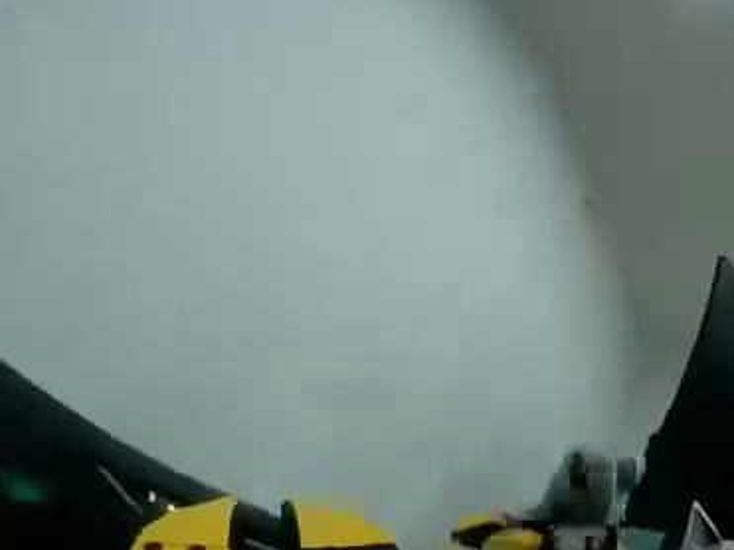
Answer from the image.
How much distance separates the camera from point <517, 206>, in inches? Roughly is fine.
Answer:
46 inches.
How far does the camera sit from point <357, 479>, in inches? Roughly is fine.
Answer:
31 inches.
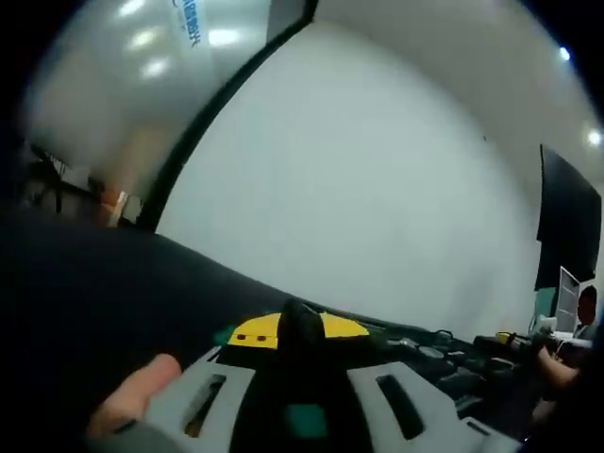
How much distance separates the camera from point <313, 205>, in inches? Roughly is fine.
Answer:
28 inches.
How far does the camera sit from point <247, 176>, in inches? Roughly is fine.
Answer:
26 inches.
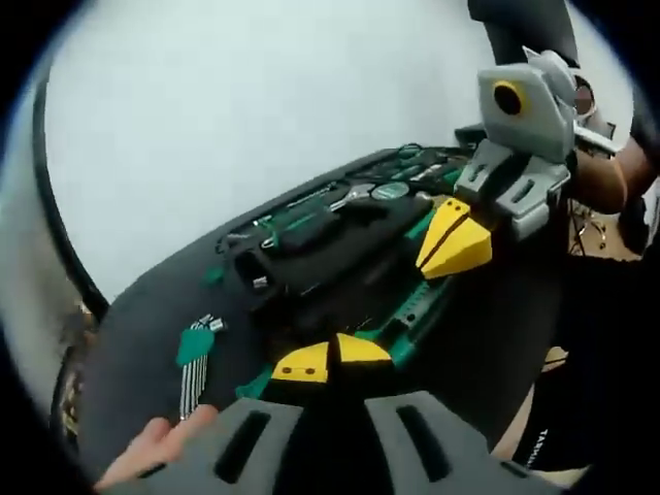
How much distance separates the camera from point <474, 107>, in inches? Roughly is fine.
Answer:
46 inches.
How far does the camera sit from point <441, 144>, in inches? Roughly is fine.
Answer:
41 inches.
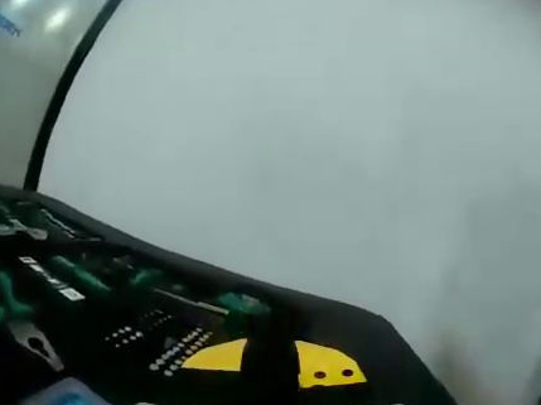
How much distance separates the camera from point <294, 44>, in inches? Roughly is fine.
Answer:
25 inches.
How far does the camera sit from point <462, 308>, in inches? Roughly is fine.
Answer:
19 inches.
